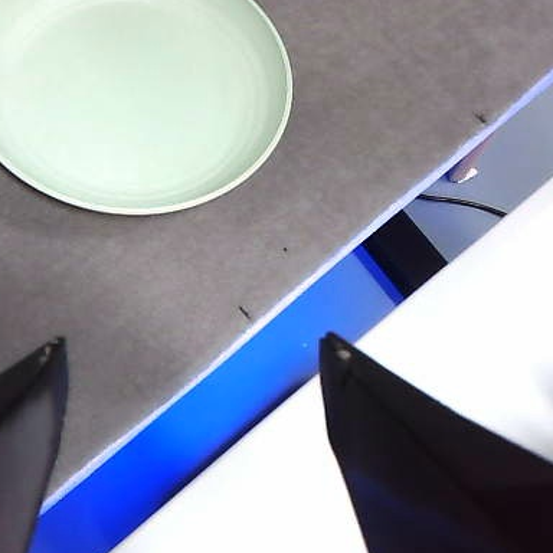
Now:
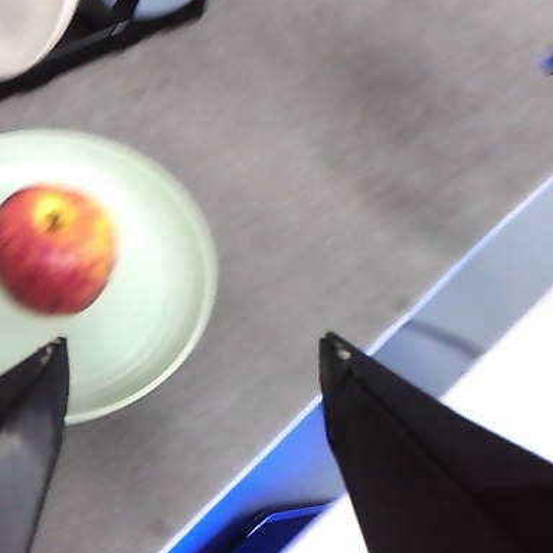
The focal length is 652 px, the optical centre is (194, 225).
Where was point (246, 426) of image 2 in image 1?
[327, 226]
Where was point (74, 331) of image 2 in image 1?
[161, 136]
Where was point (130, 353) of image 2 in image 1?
[213, 159]
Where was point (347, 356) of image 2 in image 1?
on the gripper
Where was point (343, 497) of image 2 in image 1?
[421, 290]
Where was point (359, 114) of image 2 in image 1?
out of view
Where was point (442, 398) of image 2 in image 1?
[522, 204]
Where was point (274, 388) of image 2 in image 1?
[353, 193]
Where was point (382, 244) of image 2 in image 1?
[464, 60]
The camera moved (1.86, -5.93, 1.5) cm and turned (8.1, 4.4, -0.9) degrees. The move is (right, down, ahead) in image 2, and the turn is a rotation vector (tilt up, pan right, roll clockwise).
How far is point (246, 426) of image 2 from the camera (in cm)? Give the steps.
Same point in image 1: (327, 226)
Lens distortion: small
Without the rotation = (327, 226) rotated by (-8.1, -4.4, 0.9) degrees = (276, 320)
Parallax in y = 320 − 426 = -106 px
Pixels from centre = 320 − 225 = 95 px
Depth = (focal length × move down − pixels from centre × move ahead) / parallax = (652 × (-5.93) − 95 × 1.5) / (-106) = (-3866.36 − 142.5) / (-106) = -4008.86 / (-106) = 37.8 cm
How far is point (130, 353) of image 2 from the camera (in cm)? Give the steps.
Same point in image 1: (213, 159)
Lens distortion: small
Without the rotation = (213, 159) rotated by (-8.1, -4.4, 0.9) degrees = (163, 251)
Parallax in y = 251 − 353 = -102 px
Pixels from centre = 251 − 225 = 26 px
Depth = (focal length × move down − pixels from centre × move ahead) / parallax = (652 × (-5.93) − 26 × 1.5) / (-102) = (-3866.36 − 39) / (-102) = -3905.36 / (-102) = 38.3 cm
